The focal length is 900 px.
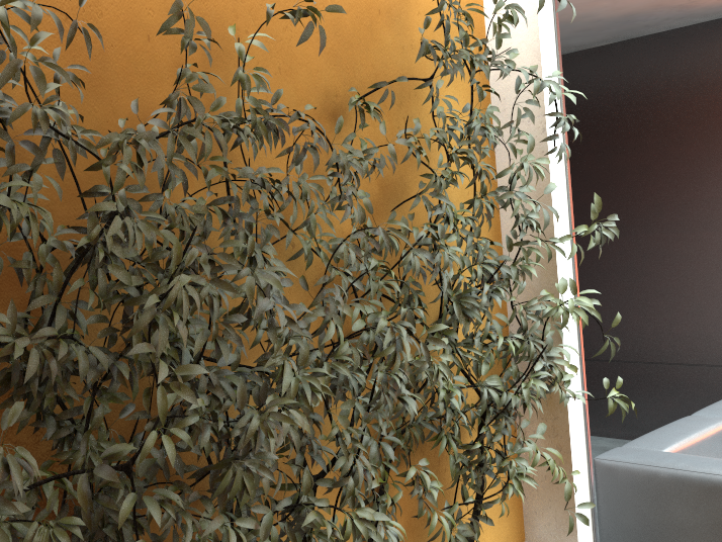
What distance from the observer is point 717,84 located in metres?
6.29

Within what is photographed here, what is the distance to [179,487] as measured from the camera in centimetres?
227

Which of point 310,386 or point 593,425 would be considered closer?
point 310,386

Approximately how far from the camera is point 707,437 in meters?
4.44

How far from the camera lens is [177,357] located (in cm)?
216

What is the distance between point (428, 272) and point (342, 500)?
1.08 m

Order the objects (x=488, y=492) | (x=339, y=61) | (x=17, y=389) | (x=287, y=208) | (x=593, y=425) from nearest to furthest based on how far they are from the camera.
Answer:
(x=17, y=389)
(x=287, y=208)
(x=339, y=61)
(x=488, y=492)
(x=593, y=425)

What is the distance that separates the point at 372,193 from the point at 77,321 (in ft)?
4.59

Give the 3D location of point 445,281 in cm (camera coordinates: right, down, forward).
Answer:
(28, 4, 304)

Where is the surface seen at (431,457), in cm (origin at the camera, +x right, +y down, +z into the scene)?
(26, 70, 341)

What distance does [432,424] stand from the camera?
10.7 ft

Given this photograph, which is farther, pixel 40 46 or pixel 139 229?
pixel 40 46

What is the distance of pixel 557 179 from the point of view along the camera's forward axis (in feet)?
11.9

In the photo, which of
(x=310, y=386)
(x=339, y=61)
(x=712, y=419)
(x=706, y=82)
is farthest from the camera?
(x=706, y=82)

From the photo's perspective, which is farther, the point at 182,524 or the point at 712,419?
the point at 712,419

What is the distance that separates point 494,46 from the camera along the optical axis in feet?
12.2

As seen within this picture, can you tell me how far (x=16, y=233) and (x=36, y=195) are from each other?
143 millimetres

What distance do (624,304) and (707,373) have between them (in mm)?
763

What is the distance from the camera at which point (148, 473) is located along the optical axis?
2.30 meters

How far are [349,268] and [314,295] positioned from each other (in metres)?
0.20

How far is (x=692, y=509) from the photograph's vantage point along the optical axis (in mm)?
3798

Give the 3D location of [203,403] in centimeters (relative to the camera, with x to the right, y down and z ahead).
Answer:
(-36, 30, 203)

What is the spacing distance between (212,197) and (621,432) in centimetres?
519
